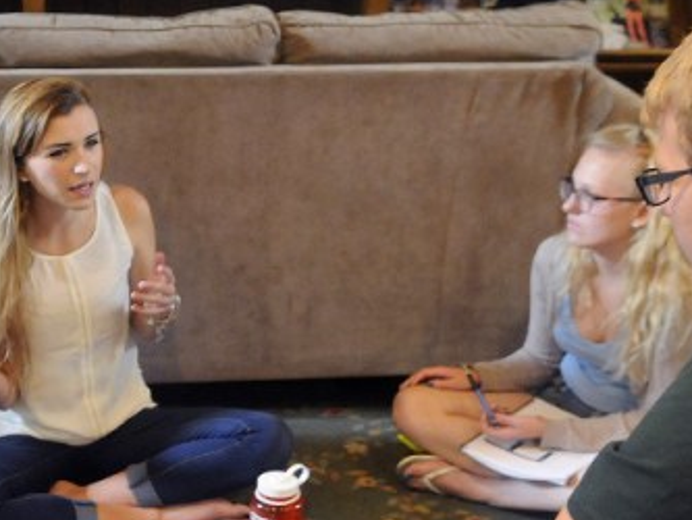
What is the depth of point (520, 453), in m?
2.572
